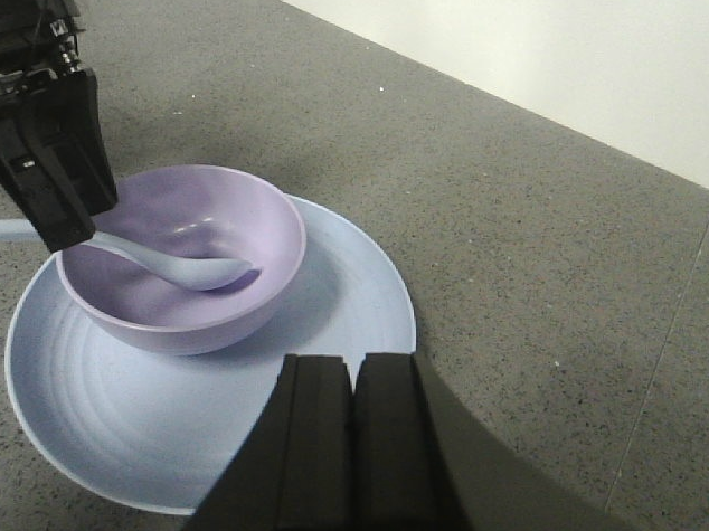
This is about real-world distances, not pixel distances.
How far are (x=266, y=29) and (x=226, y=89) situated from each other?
150mm

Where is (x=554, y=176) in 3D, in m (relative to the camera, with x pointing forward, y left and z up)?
(0.514, -0.184, 0.083)

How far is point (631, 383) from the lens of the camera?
14.21 inches

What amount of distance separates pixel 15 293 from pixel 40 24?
0.563 feet

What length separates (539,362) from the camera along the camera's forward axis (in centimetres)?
36.2

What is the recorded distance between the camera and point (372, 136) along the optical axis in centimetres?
51.7

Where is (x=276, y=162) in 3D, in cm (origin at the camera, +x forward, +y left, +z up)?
(46.8, 6.6, 8.7)

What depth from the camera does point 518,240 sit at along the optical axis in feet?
1.45

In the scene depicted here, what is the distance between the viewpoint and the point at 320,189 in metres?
0.45

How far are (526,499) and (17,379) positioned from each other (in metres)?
0.29

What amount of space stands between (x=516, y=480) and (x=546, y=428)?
279mm

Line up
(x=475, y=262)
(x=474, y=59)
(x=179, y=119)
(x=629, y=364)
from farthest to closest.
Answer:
1. (x=474, y=59)
2. (x=179, y=119)
3. (x=475, y=262)
4. (x=629, y=364)

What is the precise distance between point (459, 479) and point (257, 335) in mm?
275

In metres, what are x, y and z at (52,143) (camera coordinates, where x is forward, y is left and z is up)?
(0.265, 0.144, 0.058)

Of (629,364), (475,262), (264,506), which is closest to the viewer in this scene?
(264,506)

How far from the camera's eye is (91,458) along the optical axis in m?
0.27

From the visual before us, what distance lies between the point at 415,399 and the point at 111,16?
25.67 inches

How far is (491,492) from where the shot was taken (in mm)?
71

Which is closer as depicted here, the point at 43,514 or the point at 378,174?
the point at 43,514

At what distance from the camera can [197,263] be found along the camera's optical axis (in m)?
0.34

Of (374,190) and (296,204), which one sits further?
(374,190)

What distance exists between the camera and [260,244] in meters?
0.38

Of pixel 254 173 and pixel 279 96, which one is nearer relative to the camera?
pixel 254 173
